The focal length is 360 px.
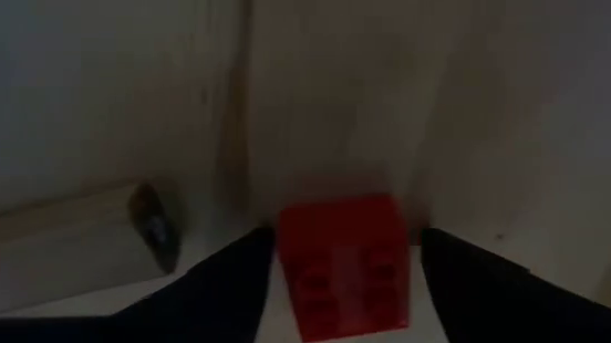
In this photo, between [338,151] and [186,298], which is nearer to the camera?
[186,298]

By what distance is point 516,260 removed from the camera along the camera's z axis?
109 millimetres

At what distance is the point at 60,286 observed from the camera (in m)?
0.100

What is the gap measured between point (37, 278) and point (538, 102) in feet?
0.454

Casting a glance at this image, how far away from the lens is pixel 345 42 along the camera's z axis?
7.7 centimetres

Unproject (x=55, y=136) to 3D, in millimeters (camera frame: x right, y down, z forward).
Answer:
(-59, -8, 86)

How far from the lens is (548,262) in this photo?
0.361 feet

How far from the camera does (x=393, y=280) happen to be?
0.293 feet

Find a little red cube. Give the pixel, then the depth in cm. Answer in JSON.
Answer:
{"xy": [345, 264], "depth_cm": 8.6}

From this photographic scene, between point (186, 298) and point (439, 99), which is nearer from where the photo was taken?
point (186, 298)

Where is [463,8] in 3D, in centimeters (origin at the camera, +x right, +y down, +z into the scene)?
(3.3, -3.4, 7.6)

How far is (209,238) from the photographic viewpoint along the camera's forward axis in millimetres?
102

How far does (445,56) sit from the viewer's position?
0.080 metres

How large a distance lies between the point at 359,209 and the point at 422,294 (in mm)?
44

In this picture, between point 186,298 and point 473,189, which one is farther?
point 473,189

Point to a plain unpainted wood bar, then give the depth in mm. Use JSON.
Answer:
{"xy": [52, 256], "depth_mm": 94}

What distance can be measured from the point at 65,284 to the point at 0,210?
0.084 feet

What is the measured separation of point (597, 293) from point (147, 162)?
148 mm

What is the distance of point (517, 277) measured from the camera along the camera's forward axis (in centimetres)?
7.1
